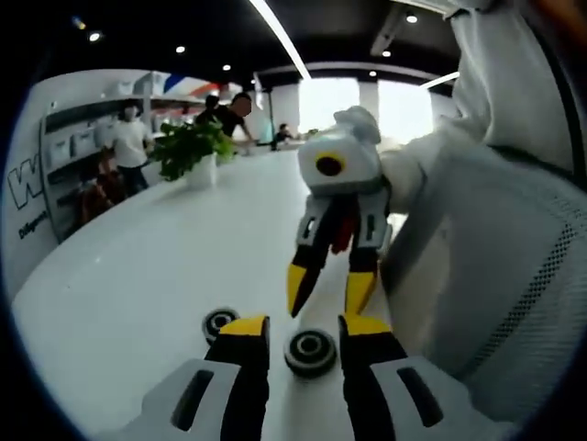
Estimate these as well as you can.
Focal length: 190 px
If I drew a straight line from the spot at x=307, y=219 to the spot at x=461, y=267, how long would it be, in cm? 16.9 cm
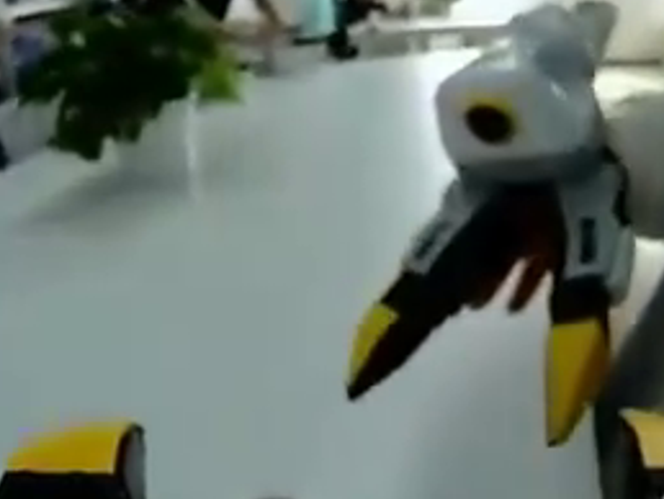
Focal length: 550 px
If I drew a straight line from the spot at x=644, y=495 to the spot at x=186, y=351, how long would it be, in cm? 39.0 cm
